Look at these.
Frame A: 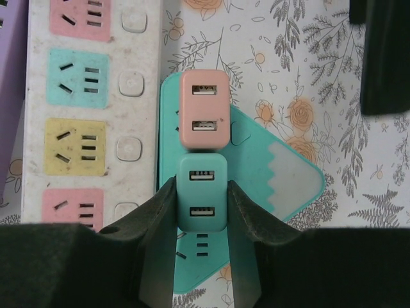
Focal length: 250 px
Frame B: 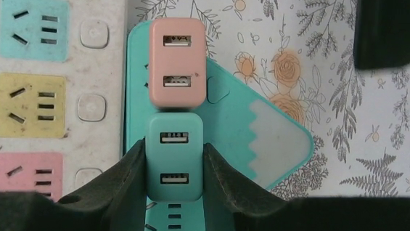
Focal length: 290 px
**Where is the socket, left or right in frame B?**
left

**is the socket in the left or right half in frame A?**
left

